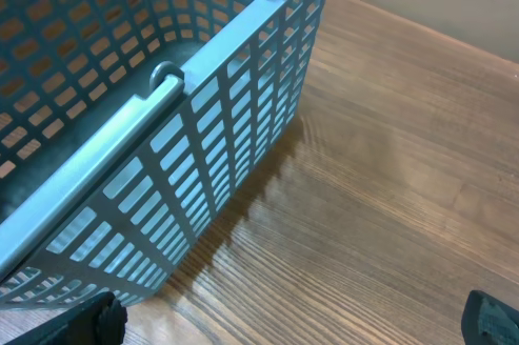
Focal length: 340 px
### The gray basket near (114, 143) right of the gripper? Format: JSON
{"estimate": false}

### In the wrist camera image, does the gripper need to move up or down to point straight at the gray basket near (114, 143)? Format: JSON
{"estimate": "up"}

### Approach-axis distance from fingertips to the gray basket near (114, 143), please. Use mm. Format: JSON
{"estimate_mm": 70}

